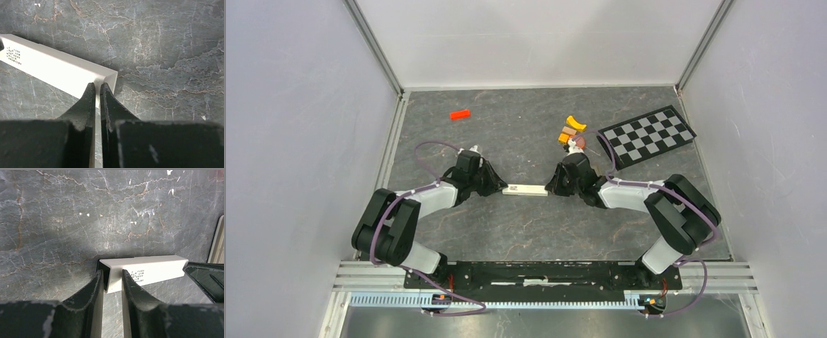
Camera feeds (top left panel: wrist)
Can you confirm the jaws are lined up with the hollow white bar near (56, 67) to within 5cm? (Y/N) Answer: Y.
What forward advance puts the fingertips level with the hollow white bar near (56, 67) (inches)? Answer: 0.9in.
